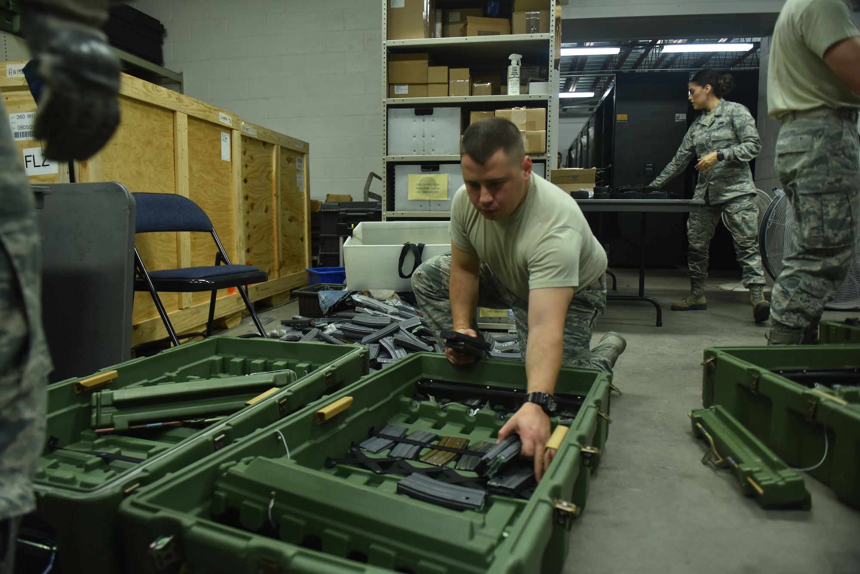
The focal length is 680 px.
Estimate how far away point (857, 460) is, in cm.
150.8
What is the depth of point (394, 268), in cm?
298.5
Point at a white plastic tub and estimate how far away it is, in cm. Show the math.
Position in the image: (387, 249)
Edges: (346, 268), (447, 228)
Apparent span = √((447 − 346)² + (268 − 228)²) = 109 px
Actual span ≈ 48.2 cm
Depth = focal length × actual span / apparent span = 680 × 48.2 / 109 = 300.7 cm
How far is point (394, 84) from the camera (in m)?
3.266
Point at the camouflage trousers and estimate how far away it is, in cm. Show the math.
Position in the image: (506, 298)
Edges: (412, 281), (592, 331)
Apparent span = √((592 − 412)² + (331 − 281)²) = 187 px
Actual span ≈ 57.4 cm
Depth = focal length × actual span / apparent span = 680 × 57.4 / 187 = 208.7 cm
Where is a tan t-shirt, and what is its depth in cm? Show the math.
Position in the image: (531, 240)
Edges: (450, 220), (605, 259)
Apparent span = √((605 − 450)² + (259 − 220)²) = 160 px
Actual span ≈ 40.9 cm
Depth = focal length × actual span / apparent span = 680 × 40.9 / 160 = 173.8 cm
